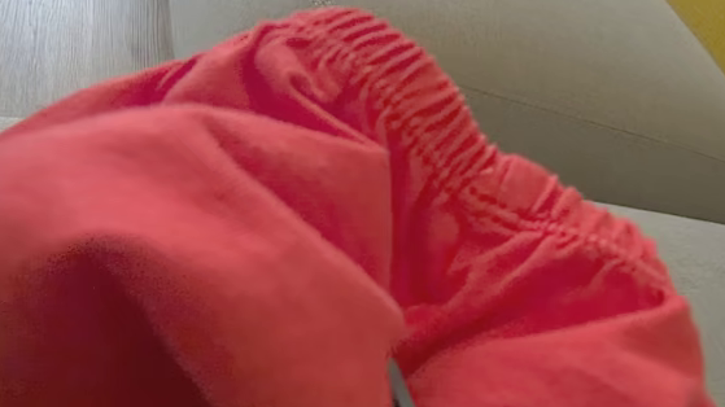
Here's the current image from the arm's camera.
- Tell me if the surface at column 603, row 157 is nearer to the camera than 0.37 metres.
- no
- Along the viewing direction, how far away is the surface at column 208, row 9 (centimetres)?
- Depth: 59 centimetres.
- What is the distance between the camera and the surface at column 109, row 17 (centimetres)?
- Depth: 93 centimetres.
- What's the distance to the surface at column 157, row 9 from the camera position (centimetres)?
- About 99 centimetres.
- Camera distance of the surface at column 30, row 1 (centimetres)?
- The surface at column 30, row 1 sits about 88 centimetres away.
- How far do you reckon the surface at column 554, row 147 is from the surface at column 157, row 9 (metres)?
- Looks like 0.69 metres.
